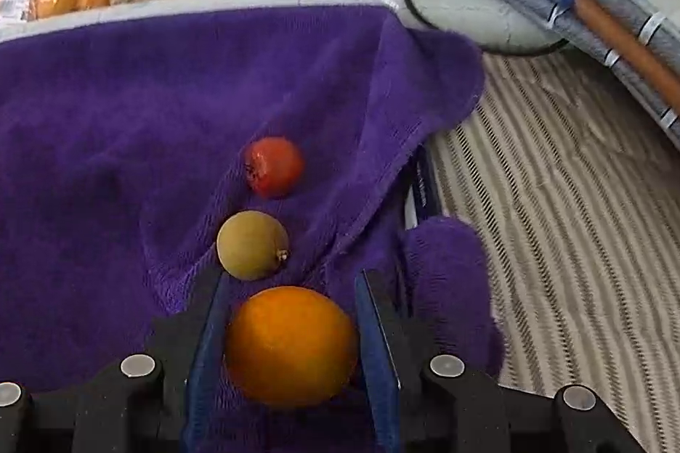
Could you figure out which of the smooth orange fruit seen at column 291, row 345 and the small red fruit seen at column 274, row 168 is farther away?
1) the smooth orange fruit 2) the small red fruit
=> 2
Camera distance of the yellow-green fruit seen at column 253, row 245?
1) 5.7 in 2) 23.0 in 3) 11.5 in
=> 1
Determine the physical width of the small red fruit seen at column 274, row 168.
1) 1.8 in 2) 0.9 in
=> 2
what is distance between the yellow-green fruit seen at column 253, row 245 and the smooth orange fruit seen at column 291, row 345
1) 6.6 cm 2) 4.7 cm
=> 2
